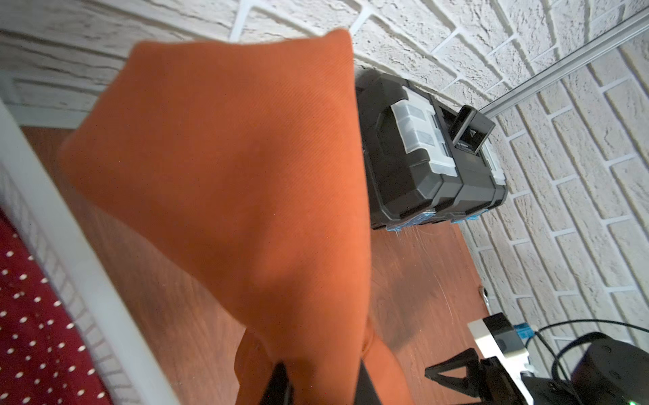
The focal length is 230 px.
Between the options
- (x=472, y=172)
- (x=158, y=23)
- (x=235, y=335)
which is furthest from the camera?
(x=472, y=172)

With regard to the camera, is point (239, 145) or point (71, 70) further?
point (71, 70)

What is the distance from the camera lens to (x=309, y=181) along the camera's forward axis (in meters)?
0.061

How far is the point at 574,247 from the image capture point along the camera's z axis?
1.880ft

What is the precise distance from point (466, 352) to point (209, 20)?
407mm

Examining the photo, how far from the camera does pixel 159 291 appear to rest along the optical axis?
234 millimetres

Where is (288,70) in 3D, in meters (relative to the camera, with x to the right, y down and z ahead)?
(-0.009, -0.034, 0.061)

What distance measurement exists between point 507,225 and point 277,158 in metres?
0.828

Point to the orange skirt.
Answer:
(229, 158)

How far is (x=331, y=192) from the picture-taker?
0.203ft

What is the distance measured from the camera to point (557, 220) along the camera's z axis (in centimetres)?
59.0

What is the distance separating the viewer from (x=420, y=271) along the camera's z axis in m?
0.522

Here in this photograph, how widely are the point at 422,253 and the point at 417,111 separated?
34.7 cm

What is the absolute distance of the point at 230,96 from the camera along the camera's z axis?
0.064m

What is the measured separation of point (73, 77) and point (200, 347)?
29.8cm

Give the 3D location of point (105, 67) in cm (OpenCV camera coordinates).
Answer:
(-21.5, -13.3, 22.8)

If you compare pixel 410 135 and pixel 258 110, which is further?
pixel 410 135

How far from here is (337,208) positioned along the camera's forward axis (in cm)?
6.2
